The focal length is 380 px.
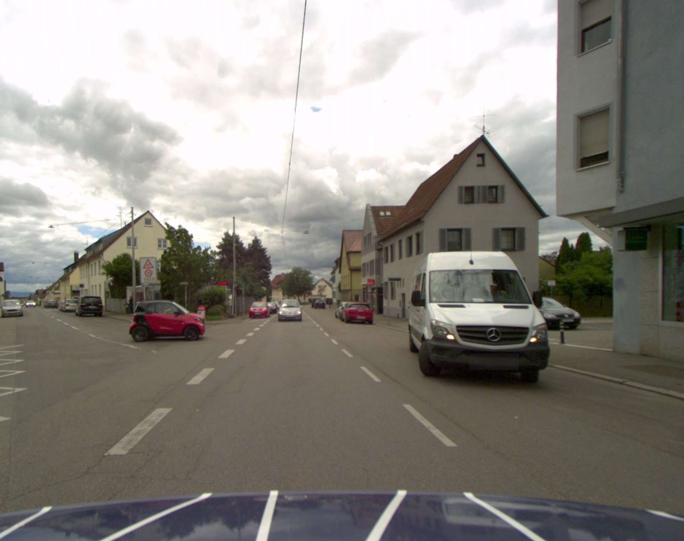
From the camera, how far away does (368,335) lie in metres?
17.5

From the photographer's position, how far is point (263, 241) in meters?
63.5

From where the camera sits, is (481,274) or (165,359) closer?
(481,274)

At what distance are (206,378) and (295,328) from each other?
1270cm

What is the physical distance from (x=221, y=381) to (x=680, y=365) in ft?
32.4

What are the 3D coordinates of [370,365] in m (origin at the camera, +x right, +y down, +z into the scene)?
(0.60, 2.33, 9.36)

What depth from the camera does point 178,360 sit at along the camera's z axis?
966 centimetres

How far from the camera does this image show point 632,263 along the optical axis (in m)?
10.9

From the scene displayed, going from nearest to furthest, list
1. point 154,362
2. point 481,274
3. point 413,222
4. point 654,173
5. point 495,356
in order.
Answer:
point 495,356, point 481,274, point 154,362, point 654,173, point 413,222

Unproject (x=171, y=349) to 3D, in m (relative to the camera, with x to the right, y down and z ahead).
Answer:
(-5.68, 2.60, 11.57)

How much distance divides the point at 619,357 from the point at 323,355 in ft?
24.7

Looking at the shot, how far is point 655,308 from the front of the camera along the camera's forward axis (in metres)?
10.1

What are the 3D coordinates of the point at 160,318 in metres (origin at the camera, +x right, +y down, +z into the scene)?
(-6.72, 1.75, 12.88)

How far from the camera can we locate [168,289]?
28.0 meters

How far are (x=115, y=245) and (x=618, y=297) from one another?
4525 cm

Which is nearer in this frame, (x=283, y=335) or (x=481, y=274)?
(x=481, y=274)

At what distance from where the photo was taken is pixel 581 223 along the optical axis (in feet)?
39.3

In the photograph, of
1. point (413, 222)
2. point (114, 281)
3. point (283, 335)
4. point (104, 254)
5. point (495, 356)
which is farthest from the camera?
point (104, 254)

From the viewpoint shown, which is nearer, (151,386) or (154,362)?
(151,386)

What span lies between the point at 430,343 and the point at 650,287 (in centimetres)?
645

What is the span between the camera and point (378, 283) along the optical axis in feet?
130

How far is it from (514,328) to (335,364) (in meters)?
4.20

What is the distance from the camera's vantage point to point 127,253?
111 feet
